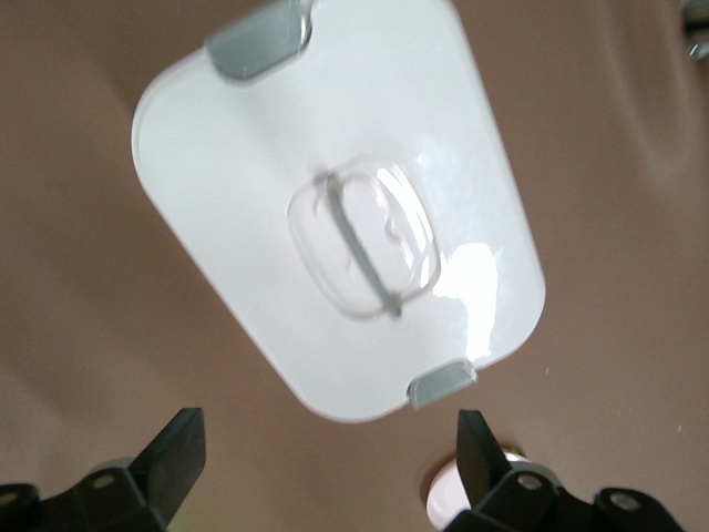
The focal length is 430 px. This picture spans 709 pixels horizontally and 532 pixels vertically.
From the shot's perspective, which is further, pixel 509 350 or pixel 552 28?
pixel 552 28

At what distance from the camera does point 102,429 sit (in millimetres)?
551

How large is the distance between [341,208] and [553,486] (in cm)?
23.5

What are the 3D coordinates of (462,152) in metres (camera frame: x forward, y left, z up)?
(0.303, -0.074, 0.084)

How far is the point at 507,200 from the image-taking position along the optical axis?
1.057ft

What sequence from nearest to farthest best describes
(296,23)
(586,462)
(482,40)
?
(296,23) → (482,40) → (586,462)

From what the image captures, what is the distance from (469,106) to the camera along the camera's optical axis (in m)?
0.291

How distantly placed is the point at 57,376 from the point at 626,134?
2.356 ft

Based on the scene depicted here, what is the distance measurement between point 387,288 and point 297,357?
0.316 ft

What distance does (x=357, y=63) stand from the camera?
271 millimetres

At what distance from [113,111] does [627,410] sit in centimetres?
78.7

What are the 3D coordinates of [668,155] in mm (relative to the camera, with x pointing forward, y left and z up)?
(491, -359, 133)

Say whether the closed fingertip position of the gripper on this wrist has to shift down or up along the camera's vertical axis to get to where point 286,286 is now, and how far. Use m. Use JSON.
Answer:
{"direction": "up", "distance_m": 0.050}

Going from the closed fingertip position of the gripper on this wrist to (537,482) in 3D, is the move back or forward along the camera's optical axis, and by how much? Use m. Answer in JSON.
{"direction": "back", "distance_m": 0.061}

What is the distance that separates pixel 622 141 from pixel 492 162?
0.269 m

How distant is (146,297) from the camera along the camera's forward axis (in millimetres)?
483

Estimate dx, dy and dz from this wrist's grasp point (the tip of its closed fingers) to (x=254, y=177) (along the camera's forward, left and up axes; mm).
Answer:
(130, 61, 126)

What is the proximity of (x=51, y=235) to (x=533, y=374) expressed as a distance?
61.4cm

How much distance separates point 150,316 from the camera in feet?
1.619

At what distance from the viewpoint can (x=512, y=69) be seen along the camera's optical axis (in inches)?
16.96

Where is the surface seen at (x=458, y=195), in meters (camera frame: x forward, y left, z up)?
(0.317, -0.074, 0.055)

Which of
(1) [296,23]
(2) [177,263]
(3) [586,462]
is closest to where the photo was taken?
(1) [296,23]

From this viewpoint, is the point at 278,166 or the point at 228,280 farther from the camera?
the point at 228,280

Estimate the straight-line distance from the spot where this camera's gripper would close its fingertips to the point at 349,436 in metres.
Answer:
0.475

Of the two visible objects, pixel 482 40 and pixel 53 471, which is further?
pixel 53 471

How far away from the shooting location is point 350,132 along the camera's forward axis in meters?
0.289

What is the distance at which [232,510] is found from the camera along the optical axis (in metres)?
0.642
